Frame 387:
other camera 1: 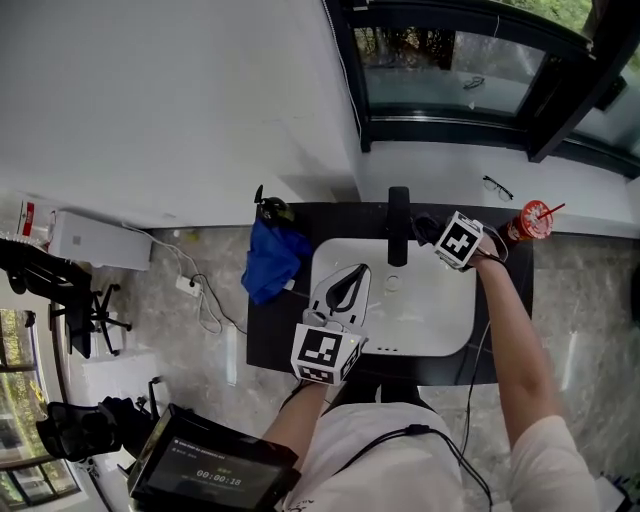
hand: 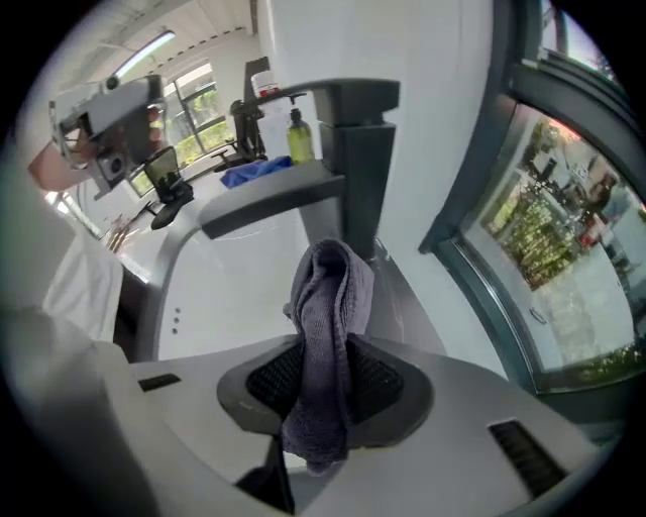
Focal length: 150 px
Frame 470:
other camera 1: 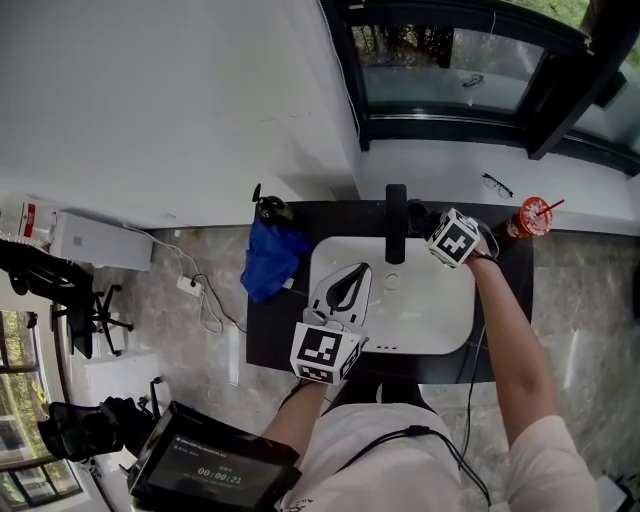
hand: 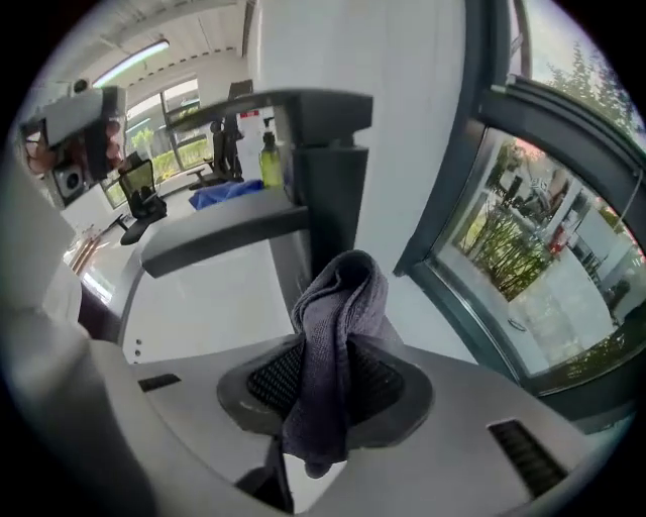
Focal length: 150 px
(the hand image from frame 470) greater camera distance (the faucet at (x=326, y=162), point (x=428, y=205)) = point (x=428, y=205)
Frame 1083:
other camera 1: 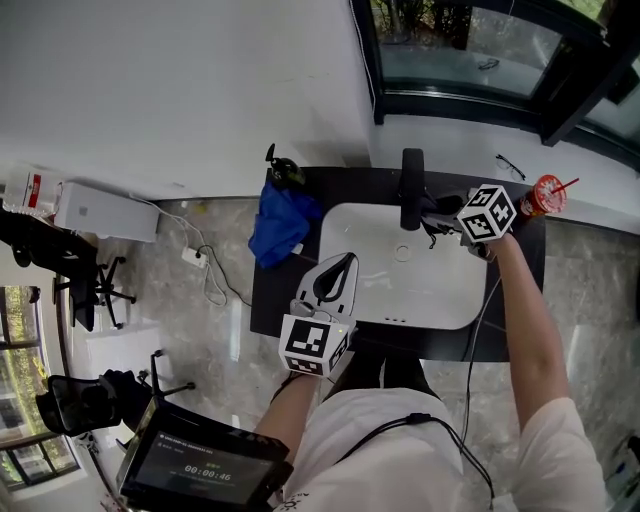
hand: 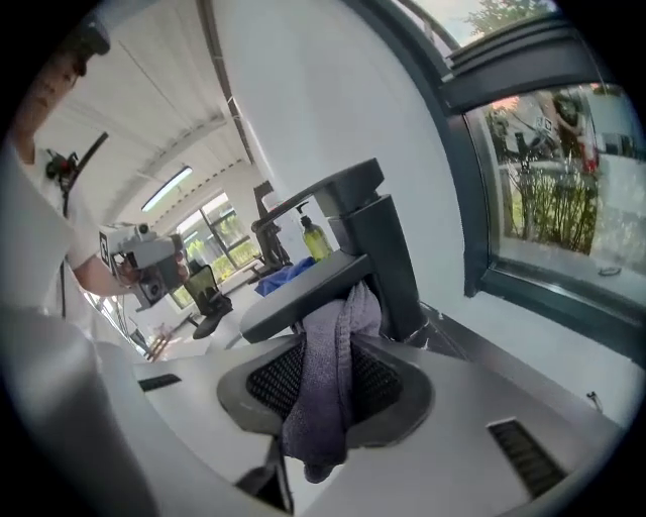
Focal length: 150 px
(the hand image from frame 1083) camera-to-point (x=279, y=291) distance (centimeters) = 12
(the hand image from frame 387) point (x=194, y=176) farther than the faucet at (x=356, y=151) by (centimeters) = 269
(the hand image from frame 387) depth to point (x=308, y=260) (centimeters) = 12
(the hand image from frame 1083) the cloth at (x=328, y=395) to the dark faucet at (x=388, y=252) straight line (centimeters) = 11
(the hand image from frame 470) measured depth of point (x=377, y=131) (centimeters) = 19
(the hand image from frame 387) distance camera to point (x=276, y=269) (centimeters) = 23
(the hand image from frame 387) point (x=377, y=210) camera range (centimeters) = 13
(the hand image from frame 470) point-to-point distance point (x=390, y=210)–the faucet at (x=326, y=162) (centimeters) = 32
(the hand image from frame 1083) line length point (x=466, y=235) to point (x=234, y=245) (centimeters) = 472
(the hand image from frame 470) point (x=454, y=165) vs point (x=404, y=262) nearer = point (x=454, y=165)
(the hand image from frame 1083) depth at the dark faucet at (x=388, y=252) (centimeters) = 11
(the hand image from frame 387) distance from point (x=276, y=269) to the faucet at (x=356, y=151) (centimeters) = 19
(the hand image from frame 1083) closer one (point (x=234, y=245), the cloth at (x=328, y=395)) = cloth at (x=328, y=395)
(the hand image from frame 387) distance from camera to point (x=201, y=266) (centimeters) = 25
